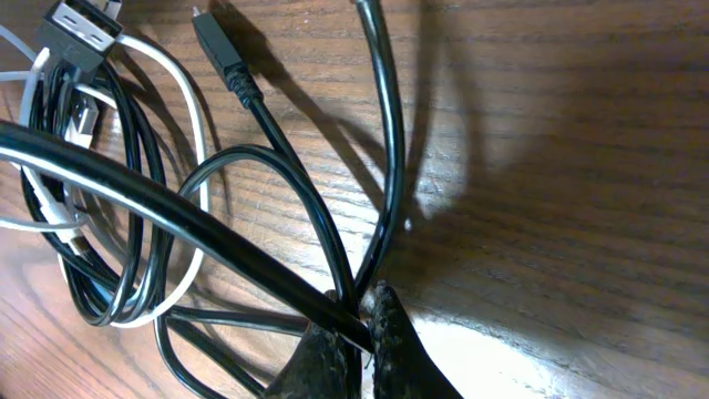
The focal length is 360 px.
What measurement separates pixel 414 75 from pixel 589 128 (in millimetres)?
38

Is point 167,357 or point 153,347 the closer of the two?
point 167,357

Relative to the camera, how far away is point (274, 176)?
0.368 ft

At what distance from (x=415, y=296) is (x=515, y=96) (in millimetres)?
56

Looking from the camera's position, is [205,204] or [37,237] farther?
[37,237]

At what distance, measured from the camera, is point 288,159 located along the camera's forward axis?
9.2cm

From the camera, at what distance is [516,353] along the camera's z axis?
88mm

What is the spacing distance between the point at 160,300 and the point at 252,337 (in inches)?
1.43

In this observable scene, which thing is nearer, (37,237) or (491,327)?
(491,327)

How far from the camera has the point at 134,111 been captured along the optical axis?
12.7 centimetres

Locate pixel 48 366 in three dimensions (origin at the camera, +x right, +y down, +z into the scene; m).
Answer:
(-0.203, 0.113, 0.239)

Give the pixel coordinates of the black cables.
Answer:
(390, 111)

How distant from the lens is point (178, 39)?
117 millimetres

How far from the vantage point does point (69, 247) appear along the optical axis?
0.501 feet

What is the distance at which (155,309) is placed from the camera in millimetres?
132

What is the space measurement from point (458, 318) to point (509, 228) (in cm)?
2.8

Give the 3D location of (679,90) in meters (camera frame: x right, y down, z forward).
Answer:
(0.059, -0.019, 0.064)

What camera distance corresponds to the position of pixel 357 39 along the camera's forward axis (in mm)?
90
